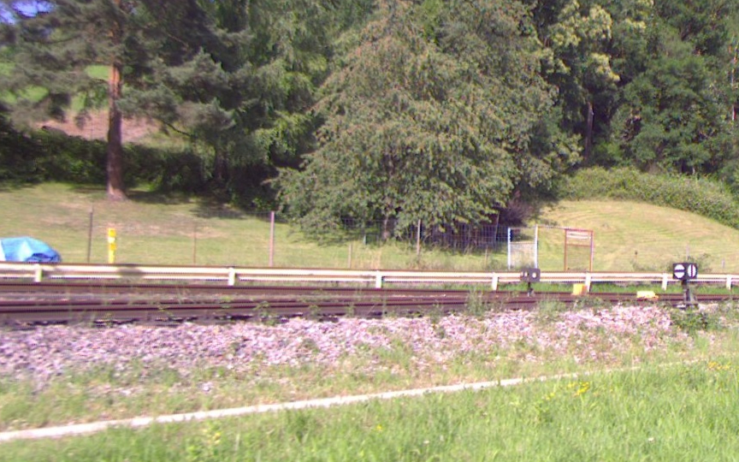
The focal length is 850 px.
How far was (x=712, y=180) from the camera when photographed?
224 ft

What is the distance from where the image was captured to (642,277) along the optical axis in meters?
28.7

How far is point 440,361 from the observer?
9469 millimetres

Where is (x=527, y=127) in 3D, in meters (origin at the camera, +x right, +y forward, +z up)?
(8.91, 47.79, 5.67)

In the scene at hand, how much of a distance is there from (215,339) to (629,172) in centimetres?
5930

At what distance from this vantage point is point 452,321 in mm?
10875

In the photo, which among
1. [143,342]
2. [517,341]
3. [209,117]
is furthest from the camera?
[209,117]

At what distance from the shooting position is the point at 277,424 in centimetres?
609

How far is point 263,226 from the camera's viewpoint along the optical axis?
135ft

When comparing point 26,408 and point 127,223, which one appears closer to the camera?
point 26,408

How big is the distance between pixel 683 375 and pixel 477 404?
287 centimetres

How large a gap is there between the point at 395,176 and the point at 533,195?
21.4 meters

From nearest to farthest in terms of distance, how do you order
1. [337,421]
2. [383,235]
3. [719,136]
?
[337,421], [383,235], [719,136]

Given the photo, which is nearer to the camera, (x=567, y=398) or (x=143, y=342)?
(x=567, y=398)

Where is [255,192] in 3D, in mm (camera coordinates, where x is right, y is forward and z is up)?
(-5515, 44994, 1796)

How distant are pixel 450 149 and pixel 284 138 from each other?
11.7 m

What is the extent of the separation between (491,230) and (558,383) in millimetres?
35633

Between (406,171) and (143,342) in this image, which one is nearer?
(143,342)

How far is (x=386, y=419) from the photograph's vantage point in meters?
6.28

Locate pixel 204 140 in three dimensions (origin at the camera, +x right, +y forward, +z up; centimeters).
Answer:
(-741, 4231, 398)

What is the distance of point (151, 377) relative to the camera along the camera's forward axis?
25.2 feet

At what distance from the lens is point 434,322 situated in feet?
34.9

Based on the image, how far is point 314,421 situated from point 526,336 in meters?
4.94
